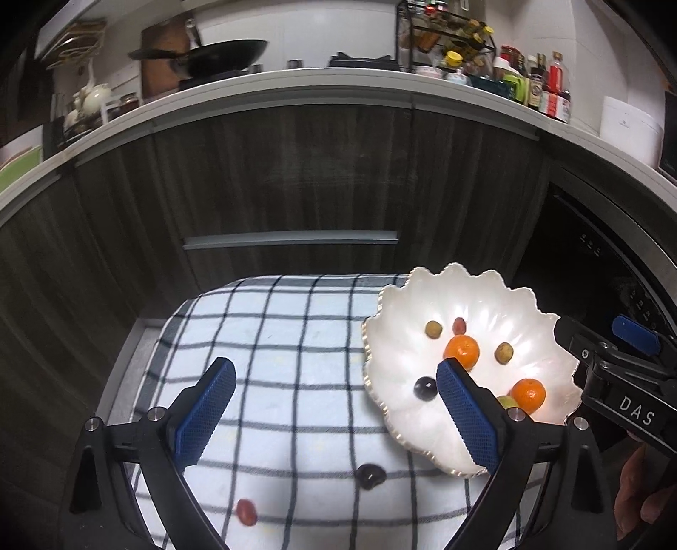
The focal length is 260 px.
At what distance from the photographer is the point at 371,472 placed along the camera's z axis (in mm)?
191

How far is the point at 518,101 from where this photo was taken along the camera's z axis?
538 millimetres

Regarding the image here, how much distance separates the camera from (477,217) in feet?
2.042

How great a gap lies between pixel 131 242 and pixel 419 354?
2.721 feet

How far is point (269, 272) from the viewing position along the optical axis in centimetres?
72.1

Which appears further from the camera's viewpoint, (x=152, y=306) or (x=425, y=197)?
(x=152, y=306)

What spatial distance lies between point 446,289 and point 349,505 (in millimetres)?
304

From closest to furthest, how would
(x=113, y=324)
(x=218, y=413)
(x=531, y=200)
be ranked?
(x=218, y=413)
(x=531, y=200)
(x=113, y=324)

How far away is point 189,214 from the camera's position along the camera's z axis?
589 millimetres

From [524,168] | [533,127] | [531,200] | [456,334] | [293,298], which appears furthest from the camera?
[531,200]

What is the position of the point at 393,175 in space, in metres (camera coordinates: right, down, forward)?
(0.126, -0.227, 0.557)

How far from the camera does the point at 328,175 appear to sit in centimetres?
55.6

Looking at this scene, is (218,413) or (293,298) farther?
(293,298)

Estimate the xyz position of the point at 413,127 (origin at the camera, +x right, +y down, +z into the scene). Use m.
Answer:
(0.162, -0.317, 0.481)

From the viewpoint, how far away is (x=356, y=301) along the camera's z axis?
0.389 meters

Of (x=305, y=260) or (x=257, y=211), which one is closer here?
(x=257, y=211)

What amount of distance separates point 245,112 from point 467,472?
660mm

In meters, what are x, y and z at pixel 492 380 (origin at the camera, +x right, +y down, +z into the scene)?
(0.199, 0.132, 0.274)

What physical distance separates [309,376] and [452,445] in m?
0.184

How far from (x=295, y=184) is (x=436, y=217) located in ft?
1.177

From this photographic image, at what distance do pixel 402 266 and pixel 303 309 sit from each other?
42.5 centimetres

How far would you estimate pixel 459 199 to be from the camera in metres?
0.590

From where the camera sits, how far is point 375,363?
0.852ft
